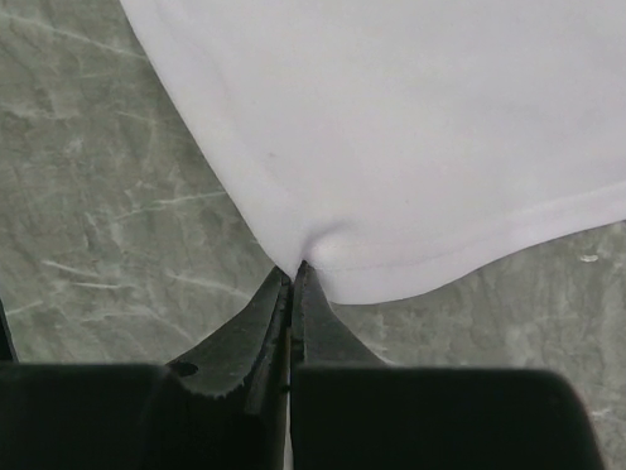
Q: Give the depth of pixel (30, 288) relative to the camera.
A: approximately 23 centimetres
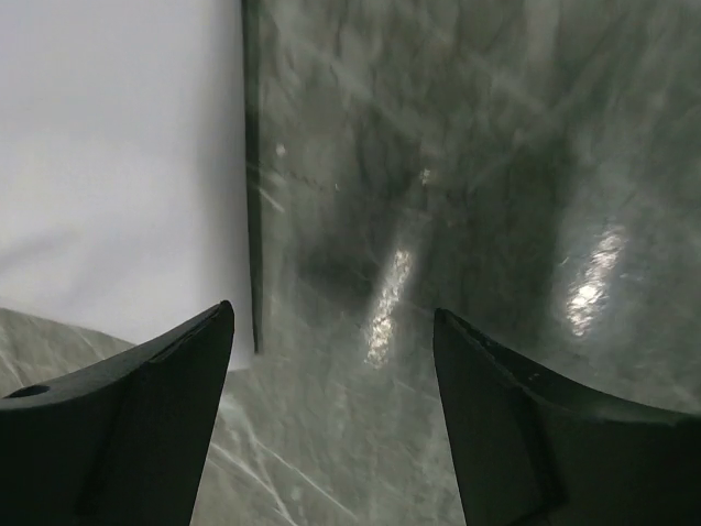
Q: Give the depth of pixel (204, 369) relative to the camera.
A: approximately 12 centimetres
